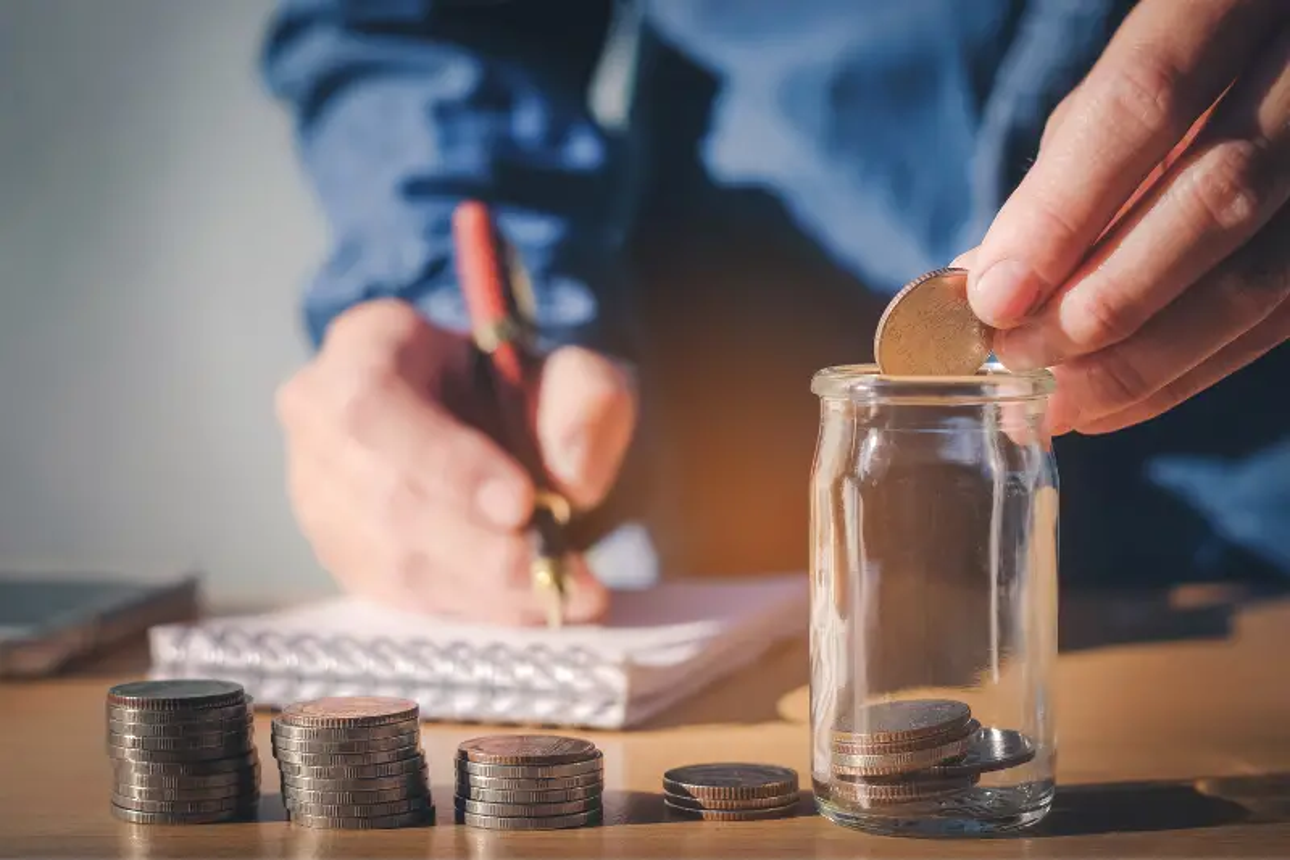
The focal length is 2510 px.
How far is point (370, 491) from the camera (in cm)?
65.0
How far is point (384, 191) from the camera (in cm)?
76.8
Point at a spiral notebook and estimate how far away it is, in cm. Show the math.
Pixel: (499, 657)
Edge pixels: (150, 672), (803, 633)
Size in the image = √((803 − 150)² + (672 − 633)²) = 654 px
Real size ≈ 14.6 cm
Depth = focal length × real size ÷ size in the image = 2510 × 14.6 ÷ 654 = 56.0 cm
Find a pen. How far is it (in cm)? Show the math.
Pixel: (511, 378)
Edge pixels: (473, 200), (563, 620)
Size in the image = √((563 − 473)² + (620 − 200)²) = 430 px
Real size ≈ 11.3 cm
Depth = focal length × real size ÷ size in the image = 2510 × 11.3 ÷ 430 = 66.0 cm
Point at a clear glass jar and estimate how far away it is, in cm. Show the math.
Pixel: (934, 601)
Edge pixels: (931, 378), (934, 833)
Size in the image = √((934 − 931)² + (833 − 378)²) = 455 px
Real size ≈ 8.4 cm
Depth = focal length × real size ÷ size in the image = 2510 × 8.4 ÷ 455 = 46.3 cm
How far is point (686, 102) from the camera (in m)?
0.86
